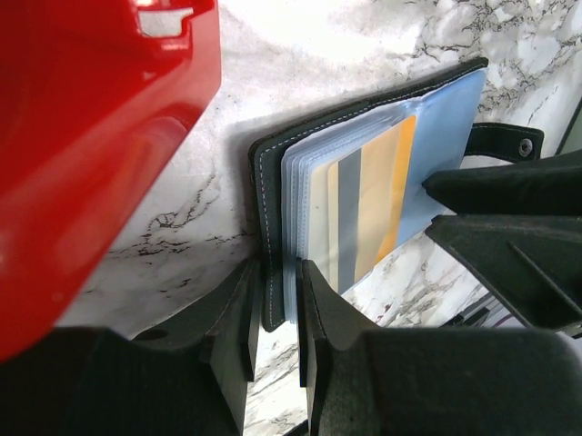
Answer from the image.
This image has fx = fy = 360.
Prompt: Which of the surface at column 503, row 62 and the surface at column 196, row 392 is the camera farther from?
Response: the surface at column 503, row 62

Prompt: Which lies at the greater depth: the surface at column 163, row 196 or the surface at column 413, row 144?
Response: the surface at column 413, row 144

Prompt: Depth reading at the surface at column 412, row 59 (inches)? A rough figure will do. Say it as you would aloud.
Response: six inches

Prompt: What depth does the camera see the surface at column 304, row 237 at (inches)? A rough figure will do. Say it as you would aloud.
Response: five inches

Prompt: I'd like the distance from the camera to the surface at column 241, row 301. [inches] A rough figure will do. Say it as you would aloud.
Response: four inches

